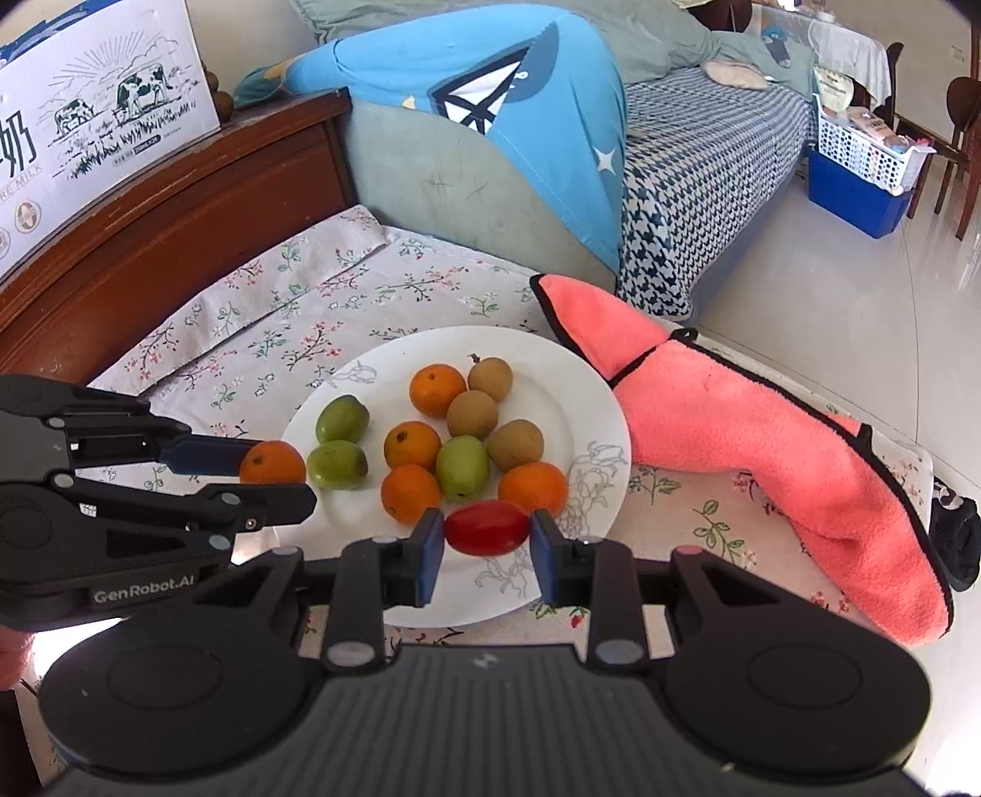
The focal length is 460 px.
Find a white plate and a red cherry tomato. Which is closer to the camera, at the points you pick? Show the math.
White plate: pixel (557, 391), depth ≈ 27.1 cm
Red cherry tomato: pixel (485, 526), depth ≈ 13.5 cm
Comparison: 13.5 < 27.1
Answer: red cherry tomato
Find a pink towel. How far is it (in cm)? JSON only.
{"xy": [696, 411], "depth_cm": 22.4}
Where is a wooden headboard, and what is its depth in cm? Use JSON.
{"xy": [161, 264], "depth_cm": 33.9}
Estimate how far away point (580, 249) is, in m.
0.36
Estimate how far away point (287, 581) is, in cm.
7.5
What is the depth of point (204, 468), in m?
0.17
